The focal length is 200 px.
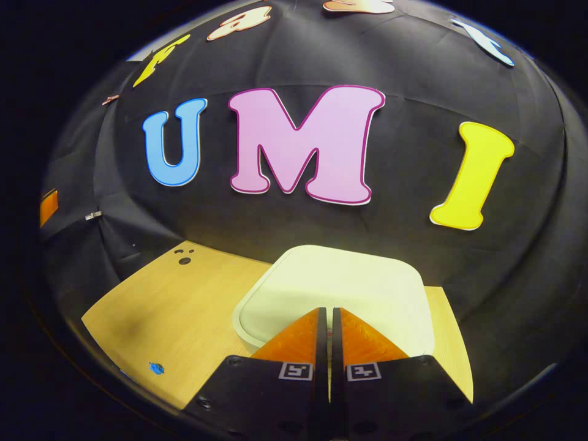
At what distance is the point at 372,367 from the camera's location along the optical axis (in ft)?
0.18

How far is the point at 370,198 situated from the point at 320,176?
122 mm

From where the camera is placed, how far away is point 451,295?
47.6 cm

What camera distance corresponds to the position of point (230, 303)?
0.50 meters

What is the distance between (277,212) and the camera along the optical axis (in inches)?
19.94

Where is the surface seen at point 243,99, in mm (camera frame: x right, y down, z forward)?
(-134, -317, 366)

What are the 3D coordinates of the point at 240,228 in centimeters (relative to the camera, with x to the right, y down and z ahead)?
(-16.9, 2.6, 60.1)

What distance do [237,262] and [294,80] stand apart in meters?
0.66

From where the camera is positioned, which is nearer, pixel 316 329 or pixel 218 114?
pixel 316 329

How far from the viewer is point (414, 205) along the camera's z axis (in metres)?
0.38

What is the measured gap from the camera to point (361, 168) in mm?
372

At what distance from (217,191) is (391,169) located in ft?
1.48

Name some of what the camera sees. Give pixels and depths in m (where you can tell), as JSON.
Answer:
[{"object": "lid", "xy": [341, 287]}, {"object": "bin", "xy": [243, 327], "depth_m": 0.157}]

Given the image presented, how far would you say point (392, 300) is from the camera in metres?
0.19

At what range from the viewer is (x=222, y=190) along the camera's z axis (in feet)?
1.72

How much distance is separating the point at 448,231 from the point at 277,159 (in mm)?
457

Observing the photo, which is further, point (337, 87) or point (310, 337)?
point (337, 87)

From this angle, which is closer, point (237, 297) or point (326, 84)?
point (326, 84)
